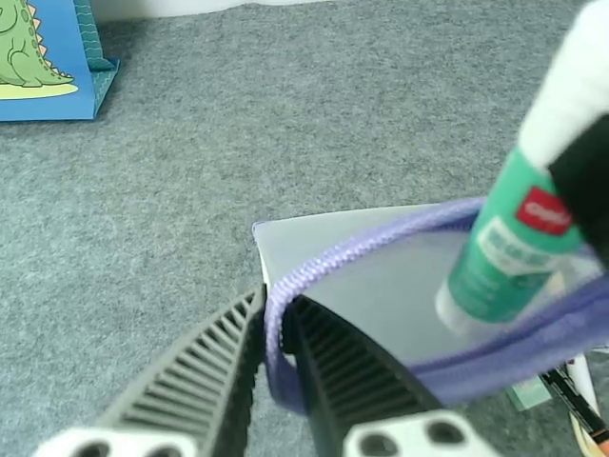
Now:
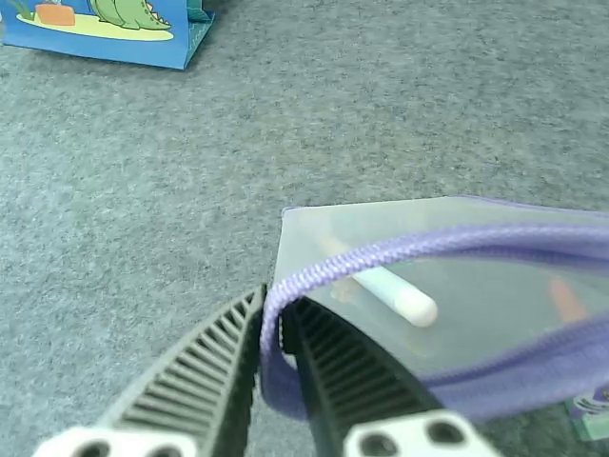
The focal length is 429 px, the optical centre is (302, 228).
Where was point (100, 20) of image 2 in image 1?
[1, 83]
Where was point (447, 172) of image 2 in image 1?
[362, 180]
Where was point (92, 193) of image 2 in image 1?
[14, 259]
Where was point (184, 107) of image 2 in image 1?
[99, 156]
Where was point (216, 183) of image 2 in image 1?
[141, 227]
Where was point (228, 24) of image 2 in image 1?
[134, 68]
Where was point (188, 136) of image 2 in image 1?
[107, 185]
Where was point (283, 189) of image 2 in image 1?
[208, 223]
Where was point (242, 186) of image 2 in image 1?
[167, 226]
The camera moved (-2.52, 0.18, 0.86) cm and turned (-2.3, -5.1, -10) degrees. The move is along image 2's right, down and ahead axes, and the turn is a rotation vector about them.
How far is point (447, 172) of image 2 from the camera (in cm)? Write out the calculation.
Same point in image 1: (362, 180)
Lens distortion: small
Corrected for the turn = (362, 180) rotated by (2.3, 5.1, 10) degrees = (411, 176)
Shift in x = 411 - 447 = -36 px
Pixels from centre = 411 - 302 = 109 px
Depth = (focal length · move right - pixels from centre · move ahead) / shift = (429 · (-2.52) - 109 · 0.86) / (-36) = (-1081.08 - 93.74) / (-36) = -1174.82 / (-36) = 32.6 cm
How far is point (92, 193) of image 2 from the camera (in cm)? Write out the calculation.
Same point in image 1: (14, 259)
Lens distortion: small
Corrected for the turn = (14, 259) rotated by (2.3, 5.1, 10) degrees = (67, 196)
Shift in x = 67 - 92 = -25 px
Pixels from centre = 67 - 302 = -235 px
Depth = (focal length · move right - pixels from centre · move ahead) / shift = (429 · (-2.52) - (-235) · 0.86) / (-25) = (-1081.08 - (-202.1)) / (-25) = -878.98 / (-25) = 35.2 cm
